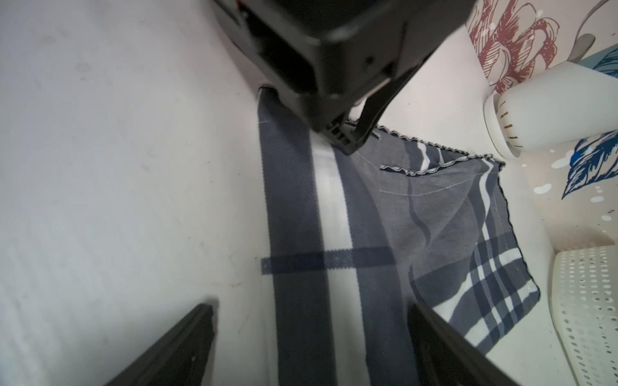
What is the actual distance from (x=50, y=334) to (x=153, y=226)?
41mm

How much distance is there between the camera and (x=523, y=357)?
0.286 meters

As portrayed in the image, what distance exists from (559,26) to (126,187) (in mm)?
664

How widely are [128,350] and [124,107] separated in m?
0.090

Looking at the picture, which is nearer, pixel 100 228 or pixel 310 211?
pixel 100 228

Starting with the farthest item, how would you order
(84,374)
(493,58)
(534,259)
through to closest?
(493,58) > (534,259) > (84,374)

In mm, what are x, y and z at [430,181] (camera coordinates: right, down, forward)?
(116, -9, 204)

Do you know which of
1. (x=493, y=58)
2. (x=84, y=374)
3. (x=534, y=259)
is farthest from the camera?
(x=493, y=58)

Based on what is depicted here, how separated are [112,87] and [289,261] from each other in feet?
0.351

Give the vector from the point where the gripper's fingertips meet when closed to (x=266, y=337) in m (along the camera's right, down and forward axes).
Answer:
(-0.021, 0.017, 0.013)

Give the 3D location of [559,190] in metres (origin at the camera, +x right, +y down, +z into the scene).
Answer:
(0.519, -0.003, 0.443)

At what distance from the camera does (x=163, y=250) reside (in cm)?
9.1

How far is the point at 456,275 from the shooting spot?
19.0 cm

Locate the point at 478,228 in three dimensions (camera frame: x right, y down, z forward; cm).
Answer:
(18.6, 3.6, 23.4)

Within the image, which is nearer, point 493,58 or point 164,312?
point 164,312

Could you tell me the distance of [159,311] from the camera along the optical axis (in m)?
0.087

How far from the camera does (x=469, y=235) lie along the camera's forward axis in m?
0.216

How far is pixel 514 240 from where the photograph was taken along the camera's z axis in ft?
1.018

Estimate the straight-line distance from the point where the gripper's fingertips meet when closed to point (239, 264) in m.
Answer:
0.040

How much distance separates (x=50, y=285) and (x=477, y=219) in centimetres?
31.5

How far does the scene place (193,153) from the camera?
0.341 feet

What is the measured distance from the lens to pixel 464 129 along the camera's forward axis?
0.316m

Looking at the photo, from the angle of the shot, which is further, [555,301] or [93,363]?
[555,301]

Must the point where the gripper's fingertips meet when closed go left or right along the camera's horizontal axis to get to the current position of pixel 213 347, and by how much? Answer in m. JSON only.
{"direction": "left", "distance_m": 0.042}

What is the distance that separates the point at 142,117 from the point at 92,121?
0.016m

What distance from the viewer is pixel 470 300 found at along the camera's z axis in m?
0.207

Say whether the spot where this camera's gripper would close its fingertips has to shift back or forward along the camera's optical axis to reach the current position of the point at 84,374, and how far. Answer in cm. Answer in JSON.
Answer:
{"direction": "back", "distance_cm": 2.1}
